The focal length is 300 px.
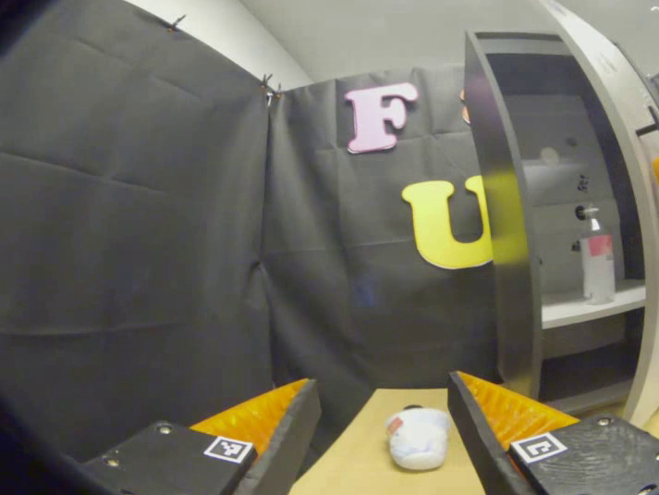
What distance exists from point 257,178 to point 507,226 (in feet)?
3.097

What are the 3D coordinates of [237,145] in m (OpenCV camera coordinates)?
(-0.379, -0.442, 1.066)

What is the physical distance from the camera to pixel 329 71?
2.586m

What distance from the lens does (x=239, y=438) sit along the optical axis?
90 mm

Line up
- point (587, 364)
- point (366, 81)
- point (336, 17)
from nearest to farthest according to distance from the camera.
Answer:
1. point (587, 364)
2. point (366, 81)
3. point (336, 17)

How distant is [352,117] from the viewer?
110.3 cm

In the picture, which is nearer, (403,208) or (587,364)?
(587,364)

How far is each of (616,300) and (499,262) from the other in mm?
305

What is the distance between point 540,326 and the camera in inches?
13.99

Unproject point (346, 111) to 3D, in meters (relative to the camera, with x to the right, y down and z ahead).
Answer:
(0.050, -0.642, 1.115)

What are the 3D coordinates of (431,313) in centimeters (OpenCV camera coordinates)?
(32.5, 24.9, 90.2)

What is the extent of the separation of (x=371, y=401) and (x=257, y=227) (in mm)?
822

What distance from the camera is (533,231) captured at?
369 millimetres

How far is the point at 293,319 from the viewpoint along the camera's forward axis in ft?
3.481

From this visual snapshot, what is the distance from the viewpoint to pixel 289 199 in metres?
1.106

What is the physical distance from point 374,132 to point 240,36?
154.1 centimetres

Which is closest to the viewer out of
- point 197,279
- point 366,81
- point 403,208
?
point 197,279

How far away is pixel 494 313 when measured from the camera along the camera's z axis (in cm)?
81.3

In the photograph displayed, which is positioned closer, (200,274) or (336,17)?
(200,274)

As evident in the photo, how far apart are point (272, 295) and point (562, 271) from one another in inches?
38.44

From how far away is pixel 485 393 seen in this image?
0.362 ft

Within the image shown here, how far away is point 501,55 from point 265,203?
0.973m

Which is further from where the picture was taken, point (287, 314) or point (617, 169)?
point (287, 314)
